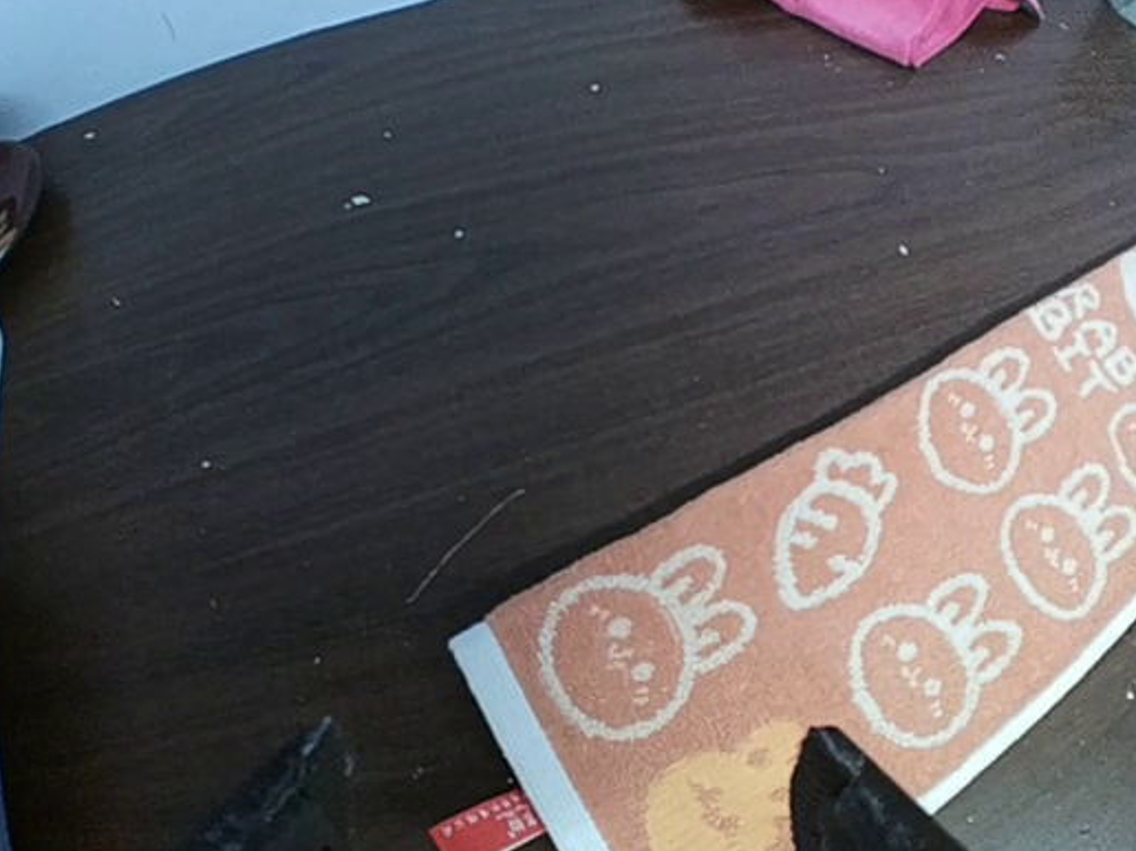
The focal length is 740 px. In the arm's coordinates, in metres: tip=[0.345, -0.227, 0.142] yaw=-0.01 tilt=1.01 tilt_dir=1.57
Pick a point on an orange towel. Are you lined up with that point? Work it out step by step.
Orange towel: pixel (907, 583)
Where the gripper would land if lowered vertically: (573, 799)
Offset right in the picture ≈ 0.112 m
Offset up in the picture ≈ 0.064 m
Picture right, in the arm's axes = (cos(yaw), sin(yaw)) = (cos(-0.01), sin(-0.01)) = (1.000, -0.010)
Picture up, in the arm's axes = (-sin(yaw), cos(yaw)) = (0.010, 1.000)
Move = offset right × picture right + offset up × picture up = 0.112 × (1.000, -0.010) + 0.064 × (0.010, 1.000) = (0.113, 0.063) m
Goal = tip + move = (0.345, -0.227) + (0.113, 0.063) = (0.458, -0.164) m
Distance to move = √(0.113² + 0.063²) = 0.129 m
Lined up (within 0.02 m)? 0.129 ≥ 0.02, so no
